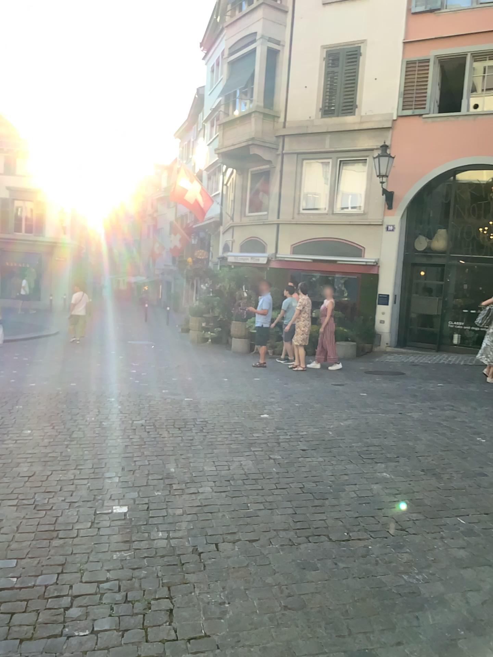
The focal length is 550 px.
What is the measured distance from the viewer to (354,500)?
12.2 ft

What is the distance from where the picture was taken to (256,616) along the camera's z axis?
91.2 inches

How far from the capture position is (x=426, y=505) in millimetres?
3658

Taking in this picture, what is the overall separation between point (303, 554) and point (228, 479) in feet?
3.94

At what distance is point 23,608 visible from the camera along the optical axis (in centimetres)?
234

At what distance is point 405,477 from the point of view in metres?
4.23

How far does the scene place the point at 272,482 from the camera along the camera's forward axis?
13.1 ft

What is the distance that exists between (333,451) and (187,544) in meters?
2.13

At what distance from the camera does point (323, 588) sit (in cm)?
256

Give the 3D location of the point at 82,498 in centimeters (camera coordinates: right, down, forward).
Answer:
(-106, 115, 358)

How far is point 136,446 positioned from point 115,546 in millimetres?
1792

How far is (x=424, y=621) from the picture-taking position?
2.31 m

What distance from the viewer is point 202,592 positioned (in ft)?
8.18

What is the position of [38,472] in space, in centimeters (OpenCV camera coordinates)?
(-151, 110, 402)

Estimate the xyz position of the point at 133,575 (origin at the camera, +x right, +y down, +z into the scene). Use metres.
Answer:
(-0.54, 1.22, 2.64)
